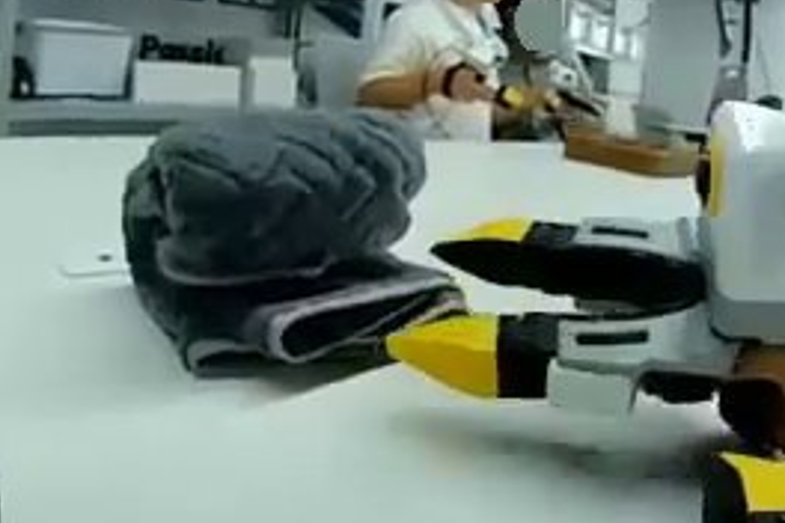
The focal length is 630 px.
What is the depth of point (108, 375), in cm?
24.3
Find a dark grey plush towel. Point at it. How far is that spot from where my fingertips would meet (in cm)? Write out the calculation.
Where the fingertips would meet: at (329, 435), depth ~ 12.4 cm
Dark grey plush towel: at (266, 221), depth ~ 25.6 cm
Ahead = object depth - fingertip depth = 25.6 - 12.4 = 13.2 cm
Right of the fingertips ~ -2.8 cm
Down from the fingertips ~ -3.9 cm
Straight-line distance = sqrt(ahead**2 + right**2 + down**2) = sqrt(13.2**2 + (-2.8)**2 + (-3.9)**2) = 14.0 cm
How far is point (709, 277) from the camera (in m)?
0.197
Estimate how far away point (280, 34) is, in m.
3.083
